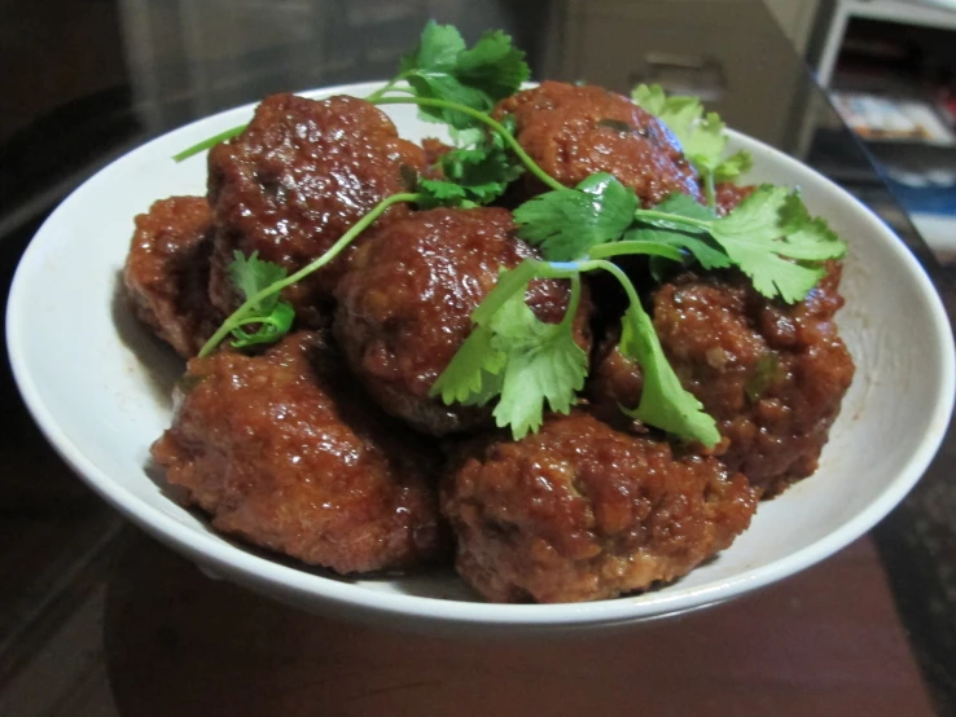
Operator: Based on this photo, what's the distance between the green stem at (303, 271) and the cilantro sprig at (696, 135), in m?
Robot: Around 0.134 m, point to point.
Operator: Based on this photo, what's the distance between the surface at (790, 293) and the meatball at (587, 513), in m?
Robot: Around 0.069 m, point to point.
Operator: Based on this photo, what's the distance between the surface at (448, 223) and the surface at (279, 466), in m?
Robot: Around 0.061 m, point to point.
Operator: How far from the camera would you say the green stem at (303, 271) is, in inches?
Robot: About 11.3 in.
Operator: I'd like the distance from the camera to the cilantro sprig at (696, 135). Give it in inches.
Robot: It's about 14.7 in away.
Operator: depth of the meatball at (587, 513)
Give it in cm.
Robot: I'd say 26.2 cm.
